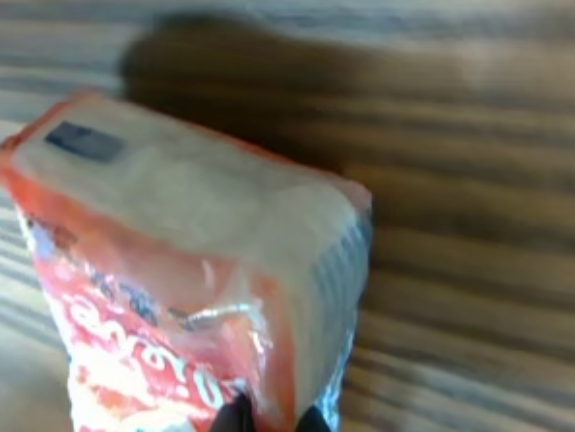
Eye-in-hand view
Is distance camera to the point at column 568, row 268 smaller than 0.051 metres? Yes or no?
No
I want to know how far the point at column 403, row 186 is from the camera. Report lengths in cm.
Depth: 8.4 centimetres.
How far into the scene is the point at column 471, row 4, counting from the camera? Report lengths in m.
0.068 metres, roughly.
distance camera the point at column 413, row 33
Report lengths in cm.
I'd estimate 7.3 centimetres.
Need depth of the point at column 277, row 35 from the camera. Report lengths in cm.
Its depth is about 8.2 centimetres.
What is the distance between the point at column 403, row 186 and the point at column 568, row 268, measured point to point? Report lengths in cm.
Looks like 2.2 centimetres.
